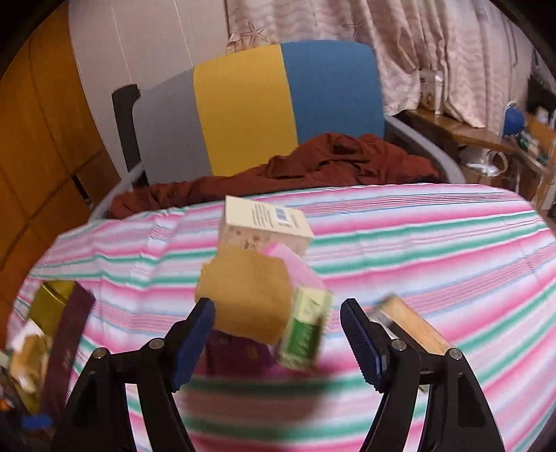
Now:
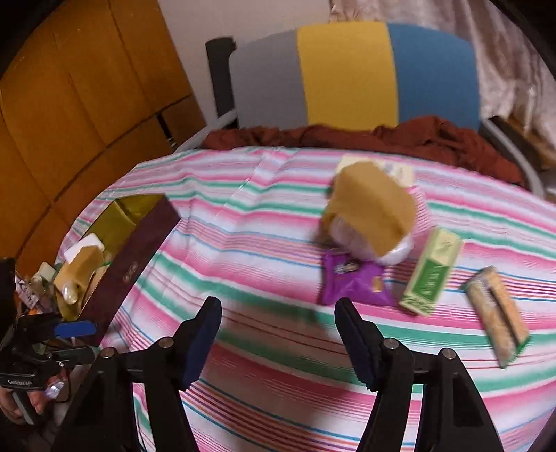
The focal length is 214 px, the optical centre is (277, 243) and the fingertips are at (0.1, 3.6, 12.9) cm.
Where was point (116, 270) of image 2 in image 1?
[55, 359]
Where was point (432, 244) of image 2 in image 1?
[299, 307]
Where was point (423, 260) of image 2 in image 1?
[289, 325]
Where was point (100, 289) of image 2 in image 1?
[48, 377]
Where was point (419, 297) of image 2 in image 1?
[295, 357]
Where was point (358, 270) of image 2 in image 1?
[230, 344]
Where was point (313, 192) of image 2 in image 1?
[199, 257]
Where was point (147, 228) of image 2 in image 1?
[70, 314]
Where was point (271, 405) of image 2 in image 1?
out of view
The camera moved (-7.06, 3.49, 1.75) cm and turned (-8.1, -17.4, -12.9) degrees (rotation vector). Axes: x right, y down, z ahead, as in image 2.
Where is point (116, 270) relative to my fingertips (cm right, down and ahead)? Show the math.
Match in image 1: (55, 359)
Lens distortion: too large to triangulate
Depth by eye ≈ 23.8 cm
Right of the camera ≈ -22.6 cm
Down from the camera ≈ 3.8 cm
Offset = (right, down, depth) − fingertips = (-22.6, 3.8, 23.8) − (0.1, 3.6, 12.9) = (-22.7, 0.2, 10.9) cm
Between the fingers? no
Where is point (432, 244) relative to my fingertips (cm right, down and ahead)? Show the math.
Match in image 1: (299, 307)
Lens distortion: too large to triangulate
Depth by eye ≈ 13.6 cm
Right of the camera ≈ 12.2 cm
Down from the camera ≈ 0.1 cm
Offset = (right, down, depth) − fingertips = (12.2, 0.1, 13.6) − (0.1, 3.6, 12.9) = (12.1, -3.5, 0.7) cm
Between the fingers? no
